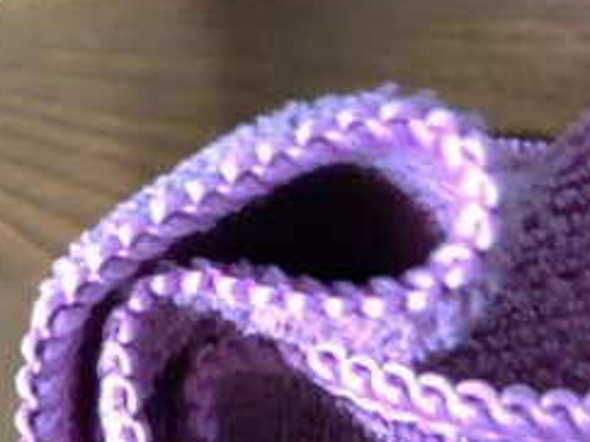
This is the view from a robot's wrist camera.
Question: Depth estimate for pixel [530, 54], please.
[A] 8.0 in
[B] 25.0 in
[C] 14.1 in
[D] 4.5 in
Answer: A

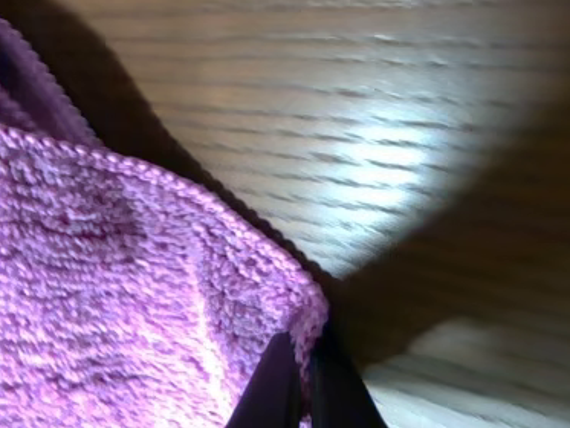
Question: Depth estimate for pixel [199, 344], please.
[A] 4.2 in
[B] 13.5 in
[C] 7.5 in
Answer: A

